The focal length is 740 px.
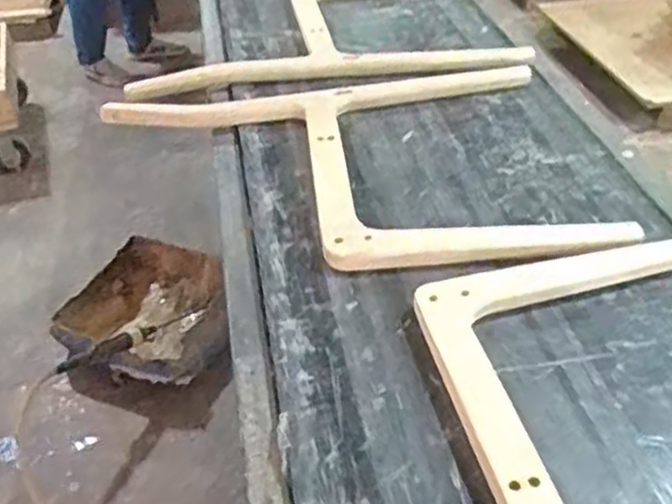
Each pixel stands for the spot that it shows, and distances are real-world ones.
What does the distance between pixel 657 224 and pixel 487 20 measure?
0.79 meters

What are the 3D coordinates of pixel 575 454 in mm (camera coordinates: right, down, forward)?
(249, 210, 768)

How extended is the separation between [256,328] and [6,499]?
86.8 cm

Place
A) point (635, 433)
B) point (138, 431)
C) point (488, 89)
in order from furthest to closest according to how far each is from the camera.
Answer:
point (138, 431) → point (488, 89) → point (635, 433)

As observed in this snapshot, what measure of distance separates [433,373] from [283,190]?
424 mm

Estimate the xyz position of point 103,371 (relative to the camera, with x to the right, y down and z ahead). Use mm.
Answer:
(-533, 274, 1711)

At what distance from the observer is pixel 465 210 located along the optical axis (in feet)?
3.64

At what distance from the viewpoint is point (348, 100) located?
52.19 inches

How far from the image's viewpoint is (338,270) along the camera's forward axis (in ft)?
3.24

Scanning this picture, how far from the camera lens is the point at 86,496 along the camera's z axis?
5.085 ft

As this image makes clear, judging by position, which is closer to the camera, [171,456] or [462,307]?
[462,307]

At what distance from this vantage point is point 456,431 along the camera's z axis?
78.7 cm

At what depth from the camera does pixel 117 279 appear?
1954mm

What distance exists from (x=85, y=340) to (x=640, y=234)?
3.972 ft

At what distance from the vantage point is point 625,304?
92.8cm

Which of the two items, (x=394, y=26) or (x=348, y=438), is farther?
(x=394, y=26)

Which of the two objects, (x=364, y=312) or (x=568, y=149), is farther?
(x=568, y=149)

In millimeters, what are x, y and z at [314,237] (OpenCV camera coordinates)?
(-30, -20, 1050)

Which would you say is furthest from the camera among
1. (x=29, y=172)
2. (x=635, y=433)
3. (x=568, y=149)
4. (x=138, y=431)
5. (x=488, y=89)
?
(x=29, y=172)

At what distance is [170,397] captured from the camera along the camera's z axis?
5.842 ft

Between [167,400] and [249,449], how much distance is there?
41.20 inches

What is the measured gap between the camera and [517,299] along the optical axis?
3.040 ft

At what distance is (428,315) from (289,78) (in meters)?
0.72
